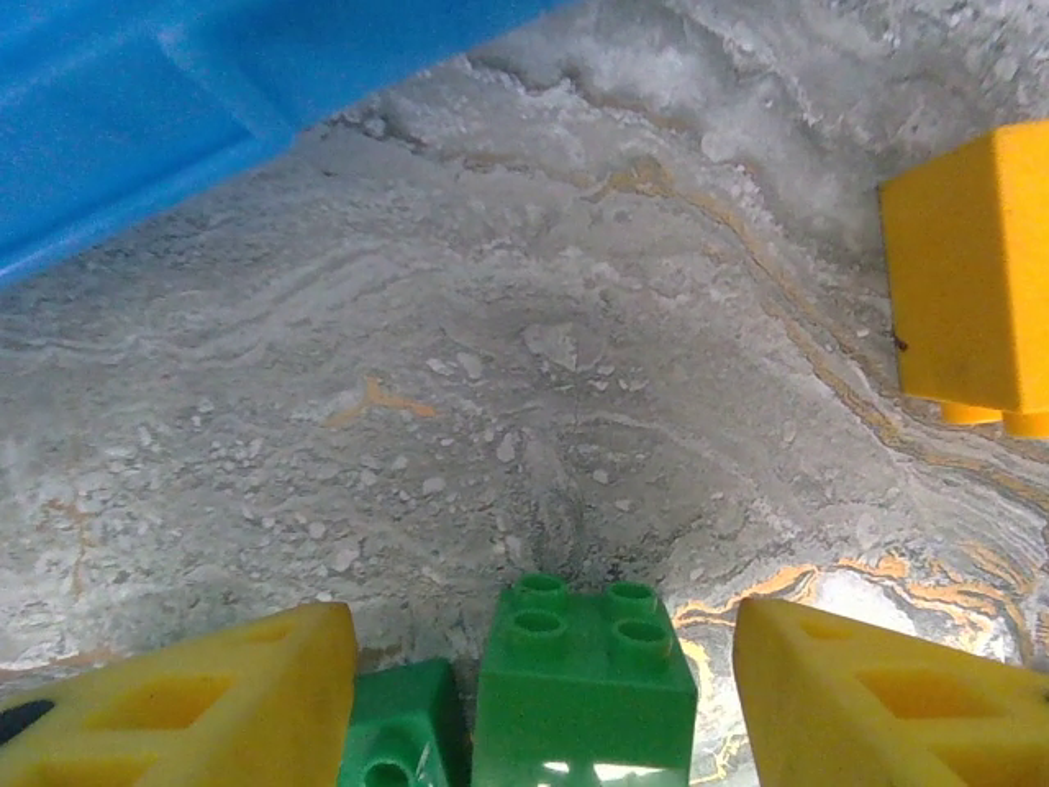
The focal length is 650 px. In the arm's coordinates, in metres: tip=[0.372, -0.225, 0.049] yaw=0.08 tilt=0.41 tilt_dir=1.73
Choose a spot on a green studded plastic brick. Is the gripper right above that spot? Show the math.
Green studded plastic brick: at (584, 682)
Spot straight below the gripper: (543, 612)
Gap right in the image ~ 0.006 m
Gap up in the image ~ -0.006 m
Image right, in the arm's axes = (cos(yaw), sin(yaw)) = (cos(0.08), sin(0.08)) = (0.997, 0.080)
Image up, in the arm's axes = (-sin(yaw), cos(yaw)) = (-0.080, 0.997)
Move = gap right * image right + gap up * image up = 0.006 * (0.997, 0.080) + (-0.006) * (-0.080, 0.997) = (0.006, -0.006) m
Target = tip + move = (0.372, -0.225) + (0.006, -0.006) = (0.378, -0.231) m
Distance to move = sqrt(0.006**2 + (-0.006)**2) = 0.008 m
Lined up (within 0.02 m)? 0.008 < 0.02, so yes
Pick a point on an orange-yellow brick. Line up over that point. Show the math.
Orange-yellow brick: at (976, 279)
Spot straight below the gripper: (543, 612)
Gap right in the image ~ 0.062 m
Gap up in the image ~ 0.051 m
Image right, in the arm's axes = (cos(yaw), sin(yaw)) = (cos(0.08), sin(0.08)) = (0.997, 0.080)
Image up, in the arm's axes = (-sin(yaw), cos(yaw)) = (-0.080, 0.997)
Move = gap right * image right + gap up * image up = 0.062 * (0.997, 0.080) + 0.051 * (-0.080, 0.997) = (0.058, 0.056) m
Target = tip + move = (0.372, -0.225) + (0.058, 0.056) = (0.430, -0.169) m
Distance to move = sqrt(0.058**2 + 0.056**2) = 0.081 m
Lined up before moving (within 0.02 m)? 0.081 >= 0.02, so no
